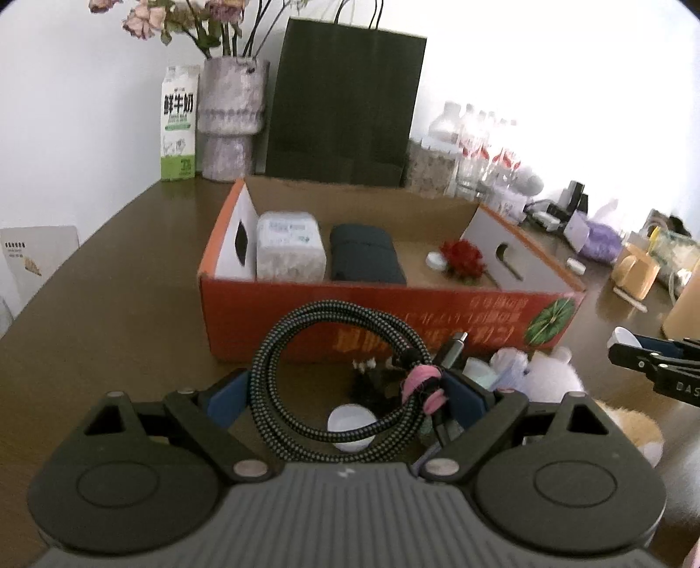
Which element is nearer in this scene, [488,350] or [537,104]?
[488,350]

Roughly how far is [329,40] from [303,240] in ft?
1.382

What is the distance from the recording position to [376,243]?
349 mm

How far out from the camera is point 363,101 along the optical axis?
0.510m

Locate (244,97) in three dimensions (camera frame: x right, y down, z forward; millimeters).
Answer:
(-181, -344, 482)

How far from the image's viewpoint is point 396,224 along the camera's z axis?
43.1 centimetres

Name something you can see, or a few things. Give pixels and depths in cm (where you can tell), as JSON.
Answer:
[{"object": "dark pouch", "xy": [365, 258], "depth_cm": 31.6}, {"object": "small white cap", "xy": [350, 426]}, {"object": "orange cardboard box", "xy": [262, 304], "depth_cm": 19.5}, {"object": "red rose", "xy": [461, 258], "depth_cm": 37.1}, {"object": "tissue pack", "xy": [288, 251], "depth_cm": 28.8}, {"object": "coiled braided cable", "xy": [280, 344]}]

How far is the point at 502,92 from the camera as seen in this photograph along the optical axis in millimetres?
598

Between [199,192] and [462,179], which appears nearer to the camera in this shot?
[199,192]

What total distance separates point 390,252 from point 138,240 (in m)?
0.313

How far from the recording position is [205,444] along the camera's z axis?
6.5 cm

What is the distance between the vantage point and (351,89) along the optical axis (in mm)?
497

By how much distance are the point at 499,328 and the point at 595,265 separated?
0.499 metres

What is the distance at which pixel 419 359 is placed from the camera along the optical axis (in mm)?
146

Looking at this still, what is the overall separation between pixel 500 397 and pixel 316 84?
0.569m

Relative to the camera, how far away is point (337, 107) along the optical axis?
0.514 meters

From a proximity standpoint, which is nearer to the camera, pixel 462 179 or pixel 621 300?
pixel 621 300

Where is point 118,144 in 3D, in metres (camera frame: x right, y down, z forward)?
(-0.541, -0.351, 0.576)
